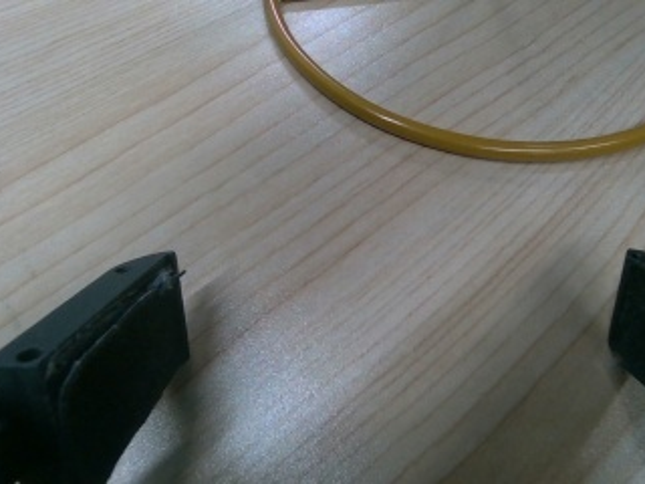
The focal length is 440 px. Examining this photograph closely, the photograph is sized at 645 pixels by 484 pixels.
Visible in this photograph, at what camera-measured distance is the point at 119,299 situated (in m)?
0.07

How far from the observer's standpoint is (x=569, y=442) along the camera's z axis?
0.09m

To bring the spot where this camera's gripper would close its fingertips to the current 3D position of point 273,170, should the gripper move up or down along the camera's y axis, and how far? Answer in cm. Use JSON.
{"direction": "up", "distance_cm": 2.7}

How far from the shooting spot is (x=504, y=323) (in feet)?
0.32

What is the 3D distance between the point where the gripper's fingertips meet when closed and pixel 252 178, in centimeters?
4.4

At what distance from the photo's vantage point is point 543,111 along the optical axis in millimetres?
122

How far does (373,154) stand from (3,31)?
0.13 m

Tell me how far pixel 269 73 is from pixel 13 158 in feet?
0.25

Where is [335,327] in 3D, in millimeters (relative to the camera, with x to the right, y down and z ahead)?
(3, 19, 99)

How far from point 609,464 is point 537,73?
0.11 metres

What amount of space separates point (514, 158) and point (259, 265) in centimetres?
7.3

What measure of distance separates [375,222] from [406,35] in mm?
70

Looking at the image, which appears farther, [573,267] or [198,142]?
[198,142]

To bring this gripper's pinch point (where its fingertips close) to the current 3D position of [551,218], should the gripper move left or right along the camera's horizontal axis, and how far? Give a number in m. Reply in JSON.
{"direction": "right", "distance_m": 0.041}

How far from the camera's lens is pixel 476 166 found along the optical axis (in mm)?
115

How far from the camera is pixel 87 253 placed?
113 mm

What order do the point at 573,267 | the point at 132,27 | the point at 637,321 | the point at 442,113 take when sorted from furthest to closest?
the point at 132,27, the point at 442,113, the point at 573,267, the point at 637,321

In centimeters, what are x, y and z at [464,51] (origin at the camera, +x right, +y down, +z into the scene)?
(4.5, -6.0, 13.5)

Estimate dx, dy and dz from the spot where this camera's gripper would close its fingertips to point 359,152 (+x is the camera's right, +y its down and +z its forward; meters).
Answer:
(-0.007, -0.032, 0.007)

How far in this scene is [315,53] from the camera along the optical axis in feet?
0.45

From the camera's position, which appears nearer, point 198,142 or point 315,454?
point 315,454

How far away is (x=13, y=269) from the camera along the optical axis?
0.11 meters

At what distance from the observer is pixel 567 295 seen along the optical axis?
98 mm

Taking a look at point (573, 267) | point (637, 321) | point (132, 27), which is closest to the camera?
point (637, 321)

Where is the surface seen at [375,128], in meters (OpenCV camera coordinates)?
(0.015, -0.032, 0.123)

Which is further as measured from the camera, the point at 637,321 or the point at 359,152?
the point at 359,152

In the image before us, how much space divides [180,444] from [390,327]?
1.97 inches
